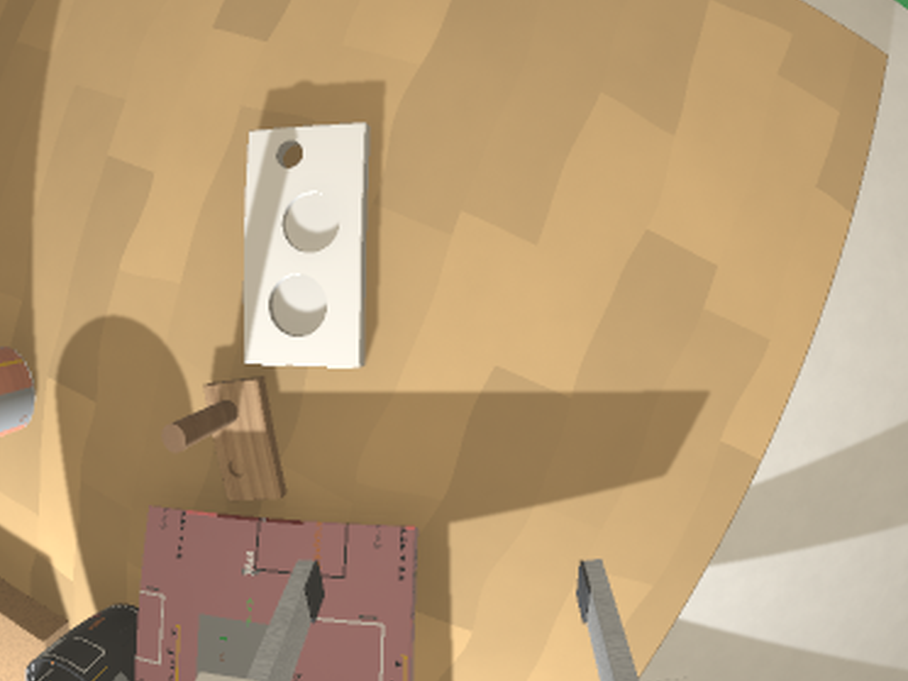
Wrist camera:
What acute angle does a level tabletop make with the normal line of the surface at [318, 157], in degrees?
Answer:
~90 degrees
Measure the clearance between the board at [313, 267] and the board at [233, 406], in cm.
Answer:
~0.7 centimeters
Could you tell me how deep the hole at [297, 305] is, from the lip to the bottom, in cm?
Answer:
~0.5 centimeters
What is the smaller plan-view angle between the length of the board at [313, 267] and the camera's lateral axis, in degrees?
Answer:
~89 degrees
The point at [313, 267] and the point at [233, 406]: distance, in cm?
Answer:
~7.7 centimeters
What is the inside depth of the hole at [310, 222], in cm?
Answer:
~0.4 centimeters
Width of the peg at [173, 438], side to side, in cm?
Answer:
~1.2 centimeters
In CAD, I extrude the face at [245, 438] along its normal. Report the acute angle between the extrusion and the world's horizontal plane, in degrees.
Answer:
~89 degrees
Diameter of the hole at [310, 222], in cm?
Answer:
~2.8 centimeters
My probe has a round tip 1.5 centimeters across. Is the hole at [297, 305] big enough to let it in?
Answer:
Yep
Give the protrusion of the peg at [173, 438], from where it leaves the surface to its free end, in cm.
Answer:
~5.0 centimeters
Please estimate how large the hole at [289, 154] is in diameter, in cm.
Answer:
~1.3 centimeters
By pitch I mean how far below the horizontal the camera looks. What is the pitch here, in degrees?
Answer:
~82 degrees
